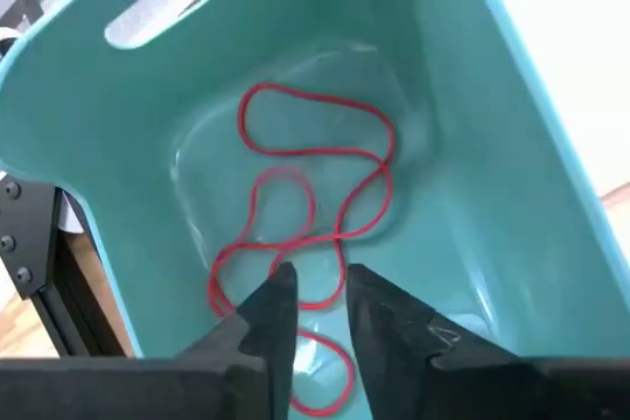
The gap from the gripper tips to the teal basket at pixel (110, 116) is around 0.102 m.
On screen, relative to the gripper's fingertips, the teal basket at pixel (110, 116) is higher.
